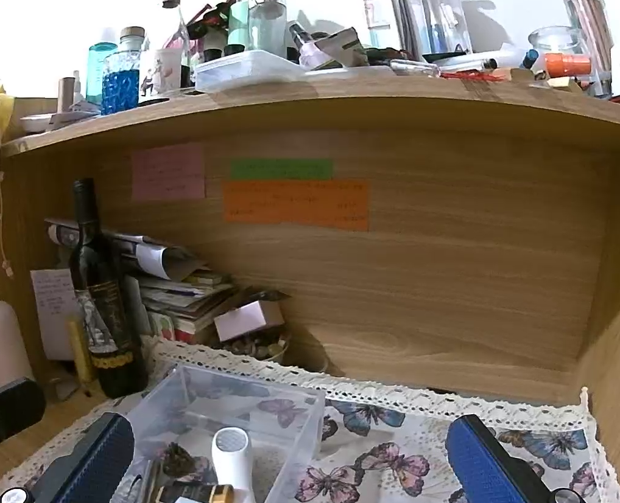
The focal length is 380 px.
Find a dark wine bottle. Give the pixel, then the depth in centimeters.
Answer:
(103, 301), 40.5 centimeters

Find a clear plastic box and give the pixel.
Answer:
[292, 435]

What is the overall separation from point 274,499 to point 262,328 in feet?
0.857

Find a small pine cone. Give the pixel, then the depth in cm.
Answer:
(176, 456), 30.3 cm

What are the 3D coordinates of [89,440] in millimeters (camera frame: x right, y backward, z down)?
(-59, -78, 48)

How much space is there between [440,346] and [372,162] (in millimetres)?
258

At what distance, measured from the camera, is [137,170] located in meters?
0.569

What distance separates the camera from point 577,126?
0.238 meters

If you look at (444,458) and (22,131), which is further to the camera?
(22,131)

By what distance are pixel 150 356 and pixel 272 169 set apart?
0.309m

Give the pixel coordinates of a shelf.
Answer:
[359, 106]

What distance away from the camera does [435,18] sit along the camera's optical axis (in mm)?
361

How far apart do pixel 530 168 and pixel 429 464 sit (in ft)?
1.174

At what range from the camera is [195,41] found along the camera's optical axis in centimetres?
43.2

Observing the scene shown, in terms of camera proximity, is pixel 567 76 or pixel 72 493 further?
pixel 567 76

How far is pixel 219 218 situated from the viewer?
1.777 ft

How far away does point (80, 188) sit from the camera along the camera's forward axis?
39.1 centimetres

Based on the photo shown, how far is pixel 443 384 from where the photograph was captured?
1.581 ft

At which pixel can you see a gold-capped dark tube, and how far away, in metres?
[195,495], 0.249 metres

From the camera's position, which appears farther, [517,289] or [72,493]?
[517,289]

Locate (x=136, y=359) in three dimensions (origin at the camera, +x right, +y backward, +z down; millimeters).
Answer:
(-230, -445, 137)

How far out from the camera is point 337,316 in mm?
517
